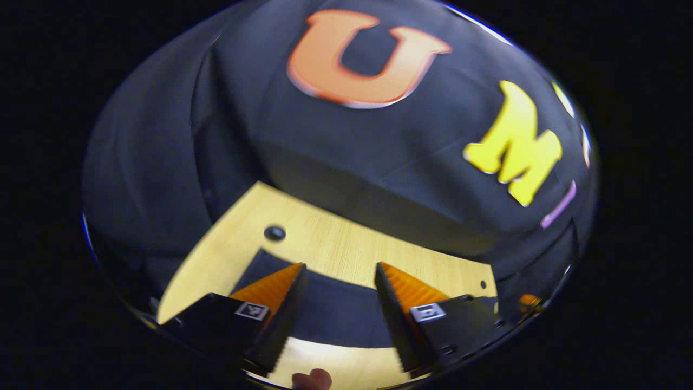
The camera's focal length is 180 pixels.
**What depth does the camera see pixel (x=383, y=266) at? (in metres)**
The depth is 0.13 meters.

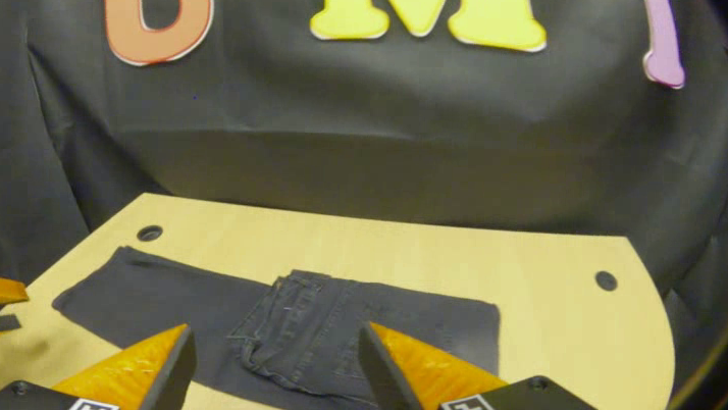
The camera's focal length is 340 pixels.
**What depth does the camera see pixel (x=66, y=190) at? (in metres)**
The depth is 0.57 meters.

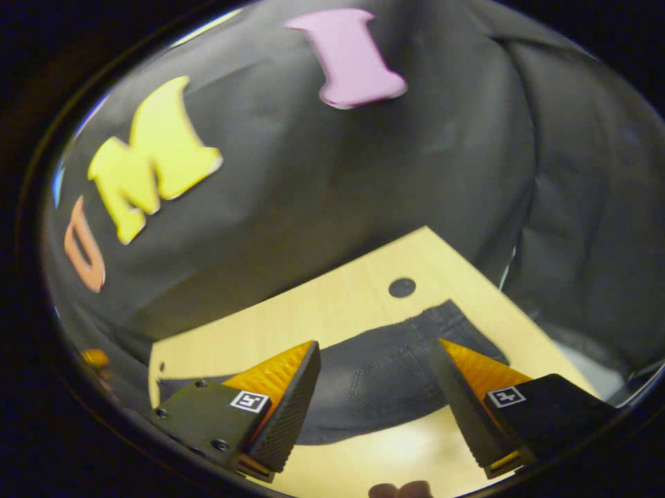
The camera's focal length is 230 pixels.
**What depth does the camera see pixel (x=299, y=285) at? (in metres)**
The depth is 0.56 meters.

